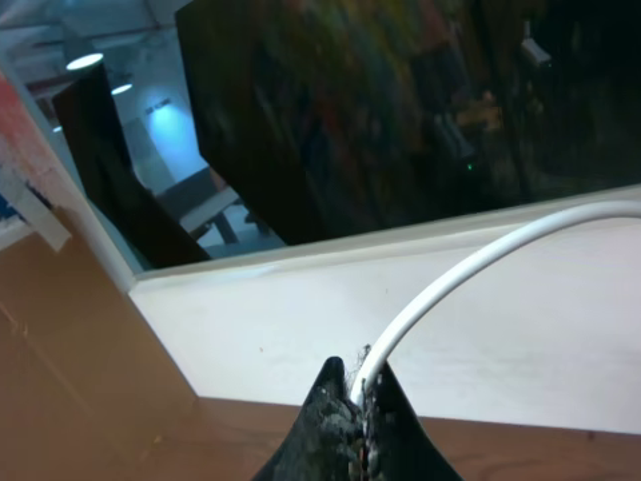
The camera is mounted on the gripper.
The spot at (460, 39) or the spot at (233, 211), which one's closer?

The spot at (460, 39)

Distance of the spot at (40, 437) from camera < 20 inches?

No

Estimate how far from the lens the spot at (556, 428) is.

27.0 inches

Tell me the distance from the viewpoint to the spot at (580, 404).

25.3 inches

From where the camera stands, is the spot at (350, 56) or the spot at (158, 266) closer?

The spot at (350, 56)

